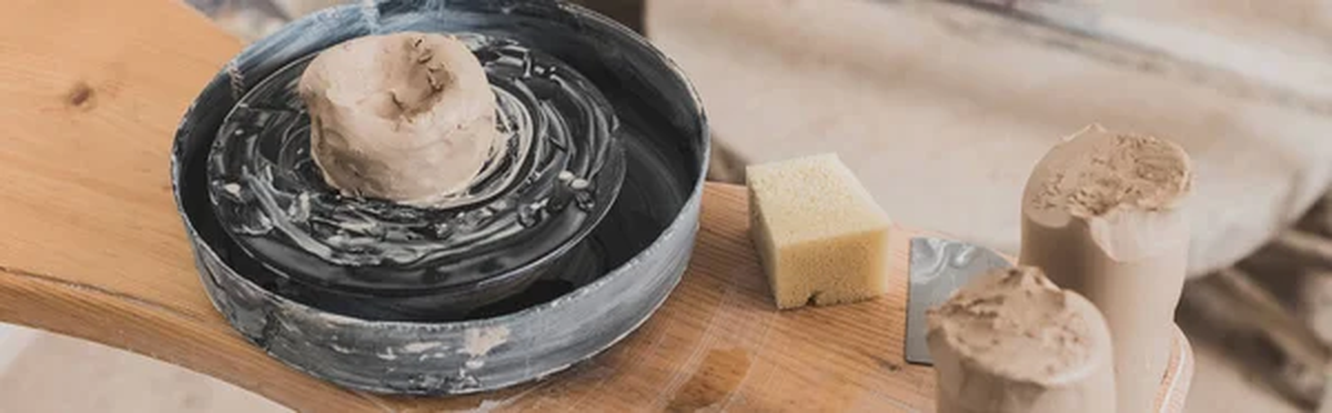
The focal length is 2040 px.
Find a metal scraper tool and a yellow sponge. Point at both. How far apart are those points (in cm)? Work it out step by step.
Metal scraper tool: pixel (940, 283), depth ~ 110.4 cm
Yellow sponge: pixel (818, 232), depth ~ 106.8 cm
Gap in the image plane ~ 7.4 cm
Depth gap = 110.4 - 106.8 = 3.6 cm
Distance = sqrt(gap in the image plane**2 + depth gap**2) = sqrt(7.4**2 + 3.6**2) = 8.2 cm
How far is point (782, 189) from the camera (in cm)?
109.5
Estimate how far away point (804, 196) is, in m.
1.090
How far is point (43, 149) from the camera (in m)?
1.198
